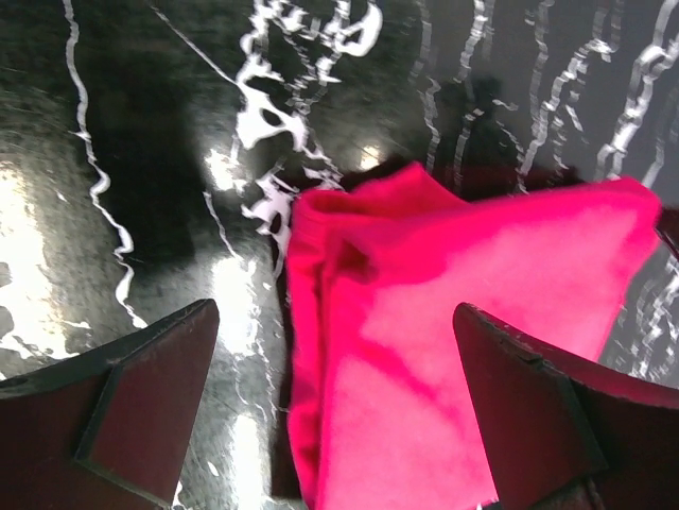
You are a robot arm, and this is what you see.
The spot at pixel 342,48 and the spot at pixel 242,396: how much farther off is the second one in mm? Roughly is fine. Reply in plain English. I'd say 41 millimetres.
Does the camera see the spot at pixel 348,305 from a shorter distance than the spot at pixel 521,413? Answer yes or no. no
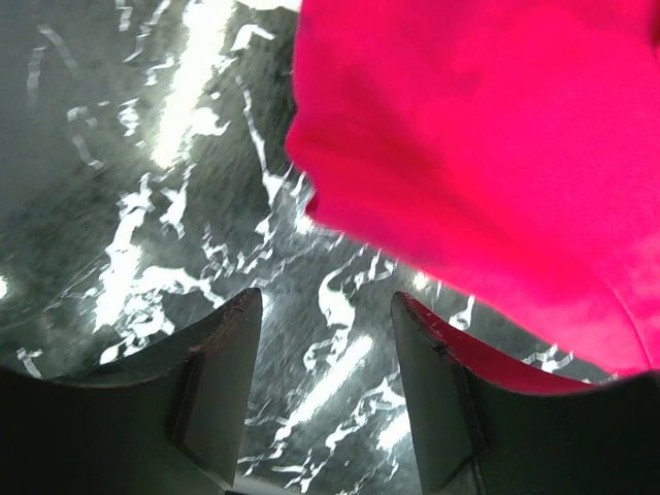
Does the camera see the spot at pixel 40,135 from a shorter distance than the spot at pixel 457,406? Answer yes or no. no
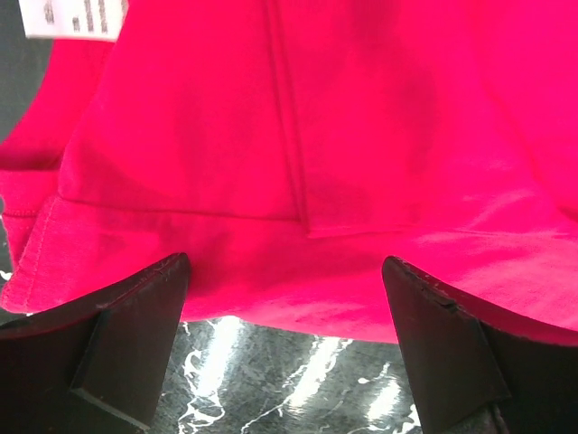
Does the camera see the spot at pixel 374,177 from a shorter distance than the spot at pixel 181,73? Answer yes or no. no
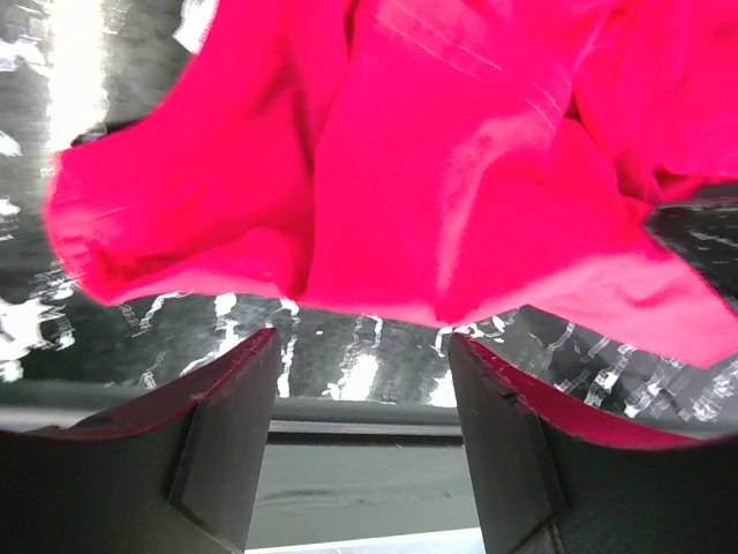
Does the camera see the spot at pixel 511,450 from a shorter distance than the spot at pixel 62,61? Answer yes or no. yes
